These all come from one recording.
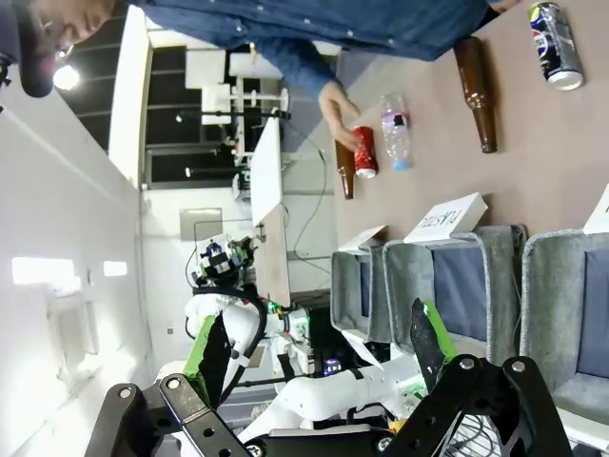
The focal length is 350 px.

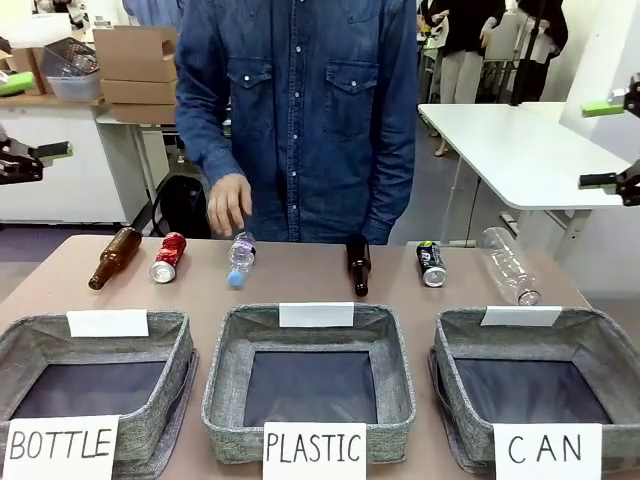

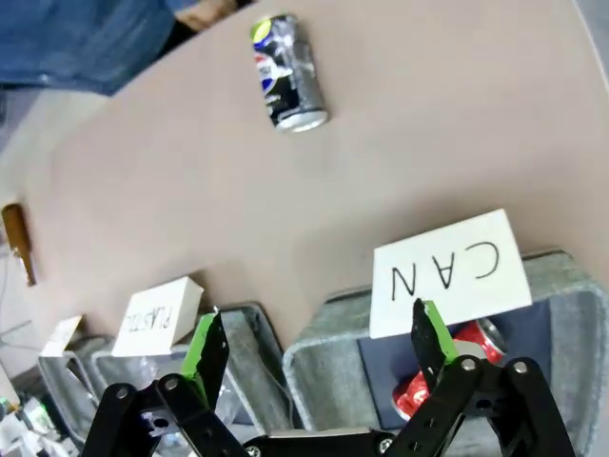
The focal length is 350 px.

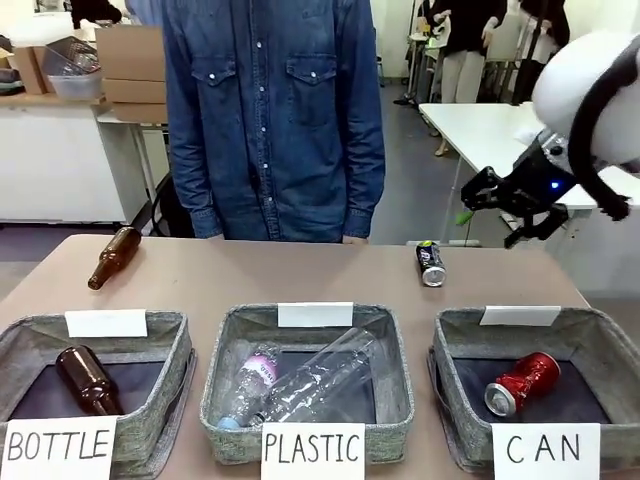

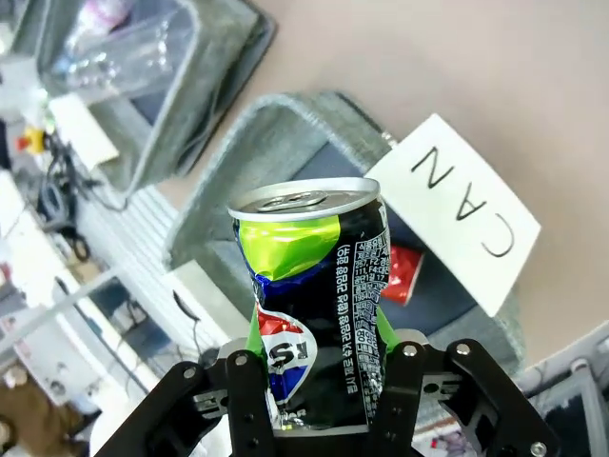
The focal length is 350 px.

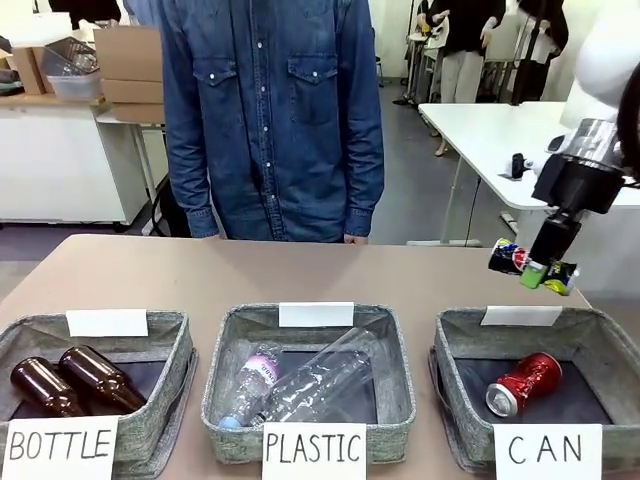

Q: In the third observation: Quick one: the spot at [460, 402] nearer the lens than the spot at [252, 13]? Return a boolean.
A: true
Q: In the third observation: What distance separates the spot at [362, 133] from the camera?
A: Its depth is about 0.33 m.
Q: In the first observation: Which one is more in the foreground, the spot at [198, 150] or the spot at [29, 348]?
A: The spot at [29, 348], by the look of it.
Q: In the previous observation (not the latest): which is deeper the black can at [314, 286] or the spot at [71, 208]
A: Probably the spot at [71, 208].
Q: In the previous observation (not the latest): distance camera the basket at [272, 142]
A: I'd estimate 0.25 m.
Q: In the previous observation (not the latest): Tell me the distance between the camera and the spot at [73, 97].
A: Close to 0.31 m.
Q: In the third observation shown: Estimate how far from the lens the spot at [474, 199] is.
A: 0.29 m, roughly.
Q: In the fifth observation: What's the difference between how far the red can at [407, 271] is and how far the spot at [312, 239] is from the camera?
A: 0.16 m, approximately.
